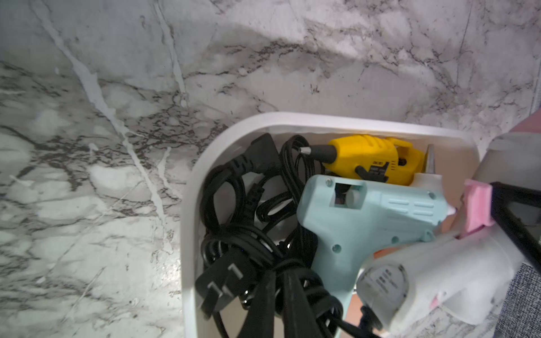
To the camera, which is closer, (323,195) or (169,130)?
(323,195)

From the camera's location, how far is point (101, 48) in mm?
108

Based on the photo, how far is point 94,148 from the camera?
0.379 ft

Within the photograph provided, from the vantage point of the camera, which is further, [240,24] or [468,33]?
[468,33]

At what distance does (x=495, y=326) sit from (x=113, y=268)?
29.79 inches

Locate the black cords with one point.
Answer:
(234, 234)

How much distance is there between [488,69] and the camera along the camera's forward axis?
24.4cm

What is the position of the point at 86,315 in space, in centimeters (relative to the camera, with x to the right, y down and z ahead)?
(-13.2, 9.3, 13.1)

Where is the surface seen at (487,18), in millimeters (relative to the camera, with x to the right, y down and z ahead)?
(249, -171, 223)

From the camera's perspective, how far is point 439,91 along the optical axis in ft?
0.720

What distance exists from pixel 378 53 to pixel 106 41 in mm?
209

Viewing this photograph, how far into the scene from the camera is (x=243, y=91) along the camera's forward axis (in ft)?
0.462

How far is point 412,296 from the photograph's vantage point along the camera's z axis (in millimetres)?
92

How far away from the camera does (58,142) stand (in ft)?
0.358

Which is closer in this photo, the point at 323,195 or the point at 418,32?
the point at 323,195

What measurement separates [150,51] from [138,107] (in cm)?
3.3

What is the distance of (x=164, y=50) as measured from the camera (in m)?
0.119

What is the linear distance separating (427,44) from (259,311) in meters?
0.271
